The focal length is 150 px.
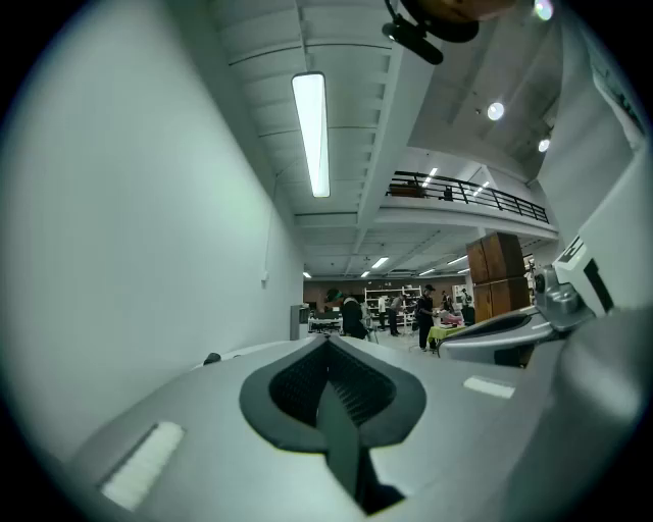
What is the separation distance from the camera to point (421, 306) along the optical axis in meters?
3.238

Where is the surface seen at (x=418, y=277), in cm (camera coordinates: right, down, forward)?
(347.0, 65.0, 509.0)

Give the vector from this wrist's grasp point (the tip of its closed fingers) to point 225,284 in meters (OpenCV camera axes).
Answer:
(-0.641, 0.107, 0.772)

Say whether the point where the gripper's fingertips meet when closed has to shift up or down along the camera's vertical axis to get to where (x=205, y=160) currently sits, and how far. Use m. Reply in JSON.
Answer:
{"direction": "up", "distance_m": 0.608}

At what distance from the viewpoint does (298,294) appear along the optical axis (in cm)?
299.6

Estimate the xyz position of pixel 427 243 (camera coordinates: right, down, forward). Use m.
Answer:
(2.851, -0.475, 3.781)

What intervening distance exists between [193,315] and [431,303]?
425.9 cm

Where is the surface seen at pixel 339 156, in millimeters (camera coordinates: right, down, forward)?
(168, -1171, 1527)

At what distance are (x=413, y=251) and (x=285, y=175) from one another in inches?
162.45

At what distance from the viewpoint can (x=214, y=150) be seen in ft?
2.251

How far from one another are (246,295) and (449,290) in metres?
6.561

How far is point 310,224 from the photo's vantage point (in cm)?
277.3

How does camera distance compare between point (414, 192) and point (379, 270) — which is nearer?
point (414, 192)

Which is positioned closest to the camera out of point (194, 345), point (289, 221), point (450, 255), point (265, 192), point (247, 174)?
point (194, 345)

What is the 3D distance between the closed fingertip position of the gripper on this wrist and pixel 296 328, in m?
2.458

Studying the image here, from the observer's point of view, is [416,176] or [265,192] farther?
[416,176]

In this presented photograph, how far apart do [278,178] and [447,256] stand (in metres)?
5.724

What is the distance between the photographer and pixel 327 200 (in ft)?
7.765

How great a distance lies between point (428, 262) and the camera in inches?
199.72

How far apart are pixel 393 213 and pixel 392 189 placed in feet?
2.354

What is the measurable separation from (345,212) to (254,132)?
6.365 feet

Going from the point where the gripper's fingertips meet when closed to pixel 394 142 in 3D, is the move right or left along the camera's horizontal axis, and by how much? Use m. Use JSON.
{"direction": "right", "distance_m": 0.608}

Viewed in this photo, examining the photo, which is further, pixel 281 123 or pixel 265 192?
pixel 265 192

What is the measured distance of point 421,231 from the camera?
3.288 meters

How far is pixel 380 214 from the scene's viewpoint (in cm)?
253.1

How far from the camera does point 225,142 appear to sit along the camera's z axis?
766 millimetres

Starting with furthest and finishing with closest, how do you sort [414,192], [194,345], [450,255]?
[450,255], [414,192], [194,345]
